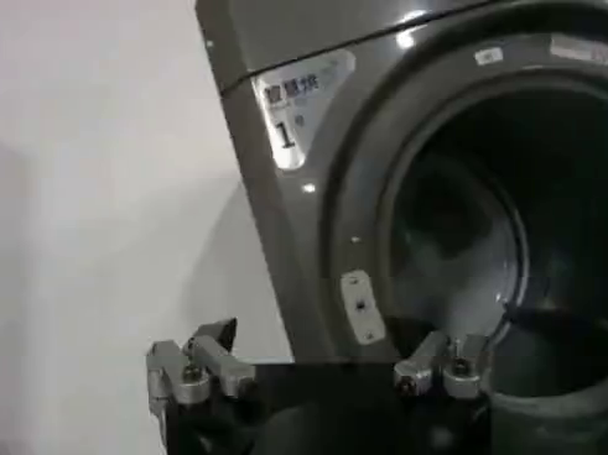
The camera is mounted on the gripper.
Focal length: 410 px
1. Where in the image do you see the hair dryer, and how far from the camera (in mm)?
no hair dryer in this image
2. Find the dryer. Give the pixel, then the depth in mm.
(308, 210), 462 millimetres
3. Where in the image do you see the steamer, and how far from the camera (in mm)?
not in view
